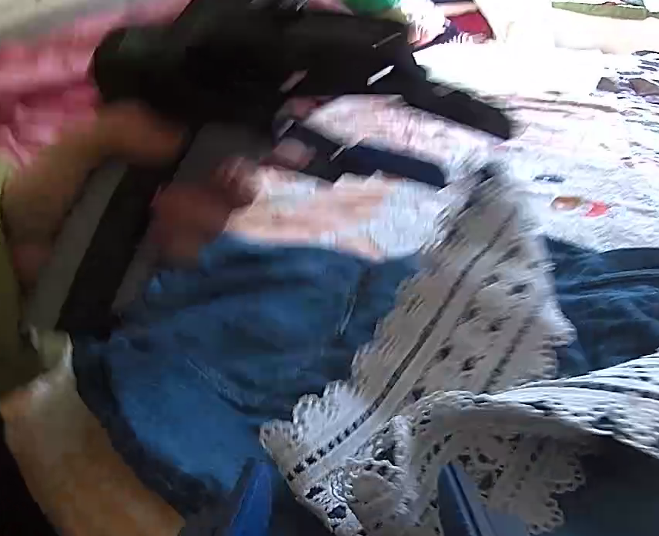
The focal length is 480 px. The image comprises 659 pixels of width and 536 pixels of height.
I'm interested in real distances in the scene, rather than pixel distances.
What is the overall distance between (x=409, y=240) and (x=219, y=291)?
153 millimetres

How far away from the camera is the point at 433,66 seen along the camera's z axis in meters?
1.33

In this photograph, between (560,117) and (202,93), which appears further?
(560,117)

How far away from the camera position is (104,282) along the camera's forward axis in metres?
0.17

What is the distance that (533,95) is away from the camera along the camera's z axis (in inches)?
30.68

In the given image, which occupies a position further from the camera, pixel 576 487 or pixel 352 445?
pixel 352 445

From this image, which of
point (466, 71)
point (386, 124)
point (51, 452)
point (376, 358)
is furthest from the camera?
point (466, 71)

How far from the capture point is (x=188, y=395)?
0.21 metres

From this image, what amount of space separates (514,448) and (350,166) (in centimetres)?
18.2

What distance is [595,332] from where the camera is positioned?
19.6 cm

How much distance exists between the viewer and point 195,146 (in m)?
0.18

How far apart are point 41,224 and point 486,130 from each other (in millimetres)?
193

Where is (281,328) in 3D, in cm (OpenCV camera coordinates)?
(-2.6, 3.2, 25.1)

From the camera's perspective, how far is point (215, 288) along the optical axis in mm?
276

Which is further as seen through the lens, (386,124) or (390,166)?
(386,124)

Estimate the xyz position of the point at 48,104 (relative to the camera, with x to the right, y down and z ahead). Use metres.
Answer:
(-0.482, -0.306, 0.685)

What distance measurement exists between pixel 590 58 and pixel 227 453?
1.61 meters

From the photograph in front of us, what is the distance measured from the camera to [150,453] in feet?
0.61

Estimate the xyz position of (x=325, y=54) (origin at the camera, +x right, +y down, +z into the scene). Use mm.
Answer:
(-2, -81, 165)

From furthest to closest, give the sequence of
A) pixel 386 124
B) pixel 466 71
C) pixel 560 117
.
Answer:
pixel 466 71
pixel 386 124
pixel 560 117

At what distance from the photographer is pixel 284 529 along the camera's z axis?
15.5 centimetres
